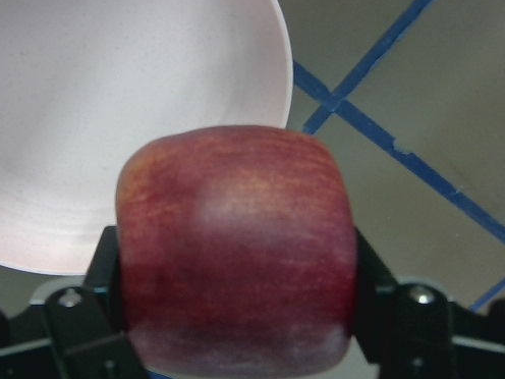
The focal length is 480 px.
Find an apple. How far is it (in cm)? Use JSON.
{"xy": [235, 231], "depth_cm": 11.0}
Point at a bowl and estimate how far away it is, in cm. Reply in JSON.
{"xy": [50, 31], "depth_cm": 22.4}
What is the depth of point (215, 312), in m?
0.110
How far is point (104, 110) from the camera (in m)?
0.247
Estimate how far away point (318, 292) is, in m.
0.111
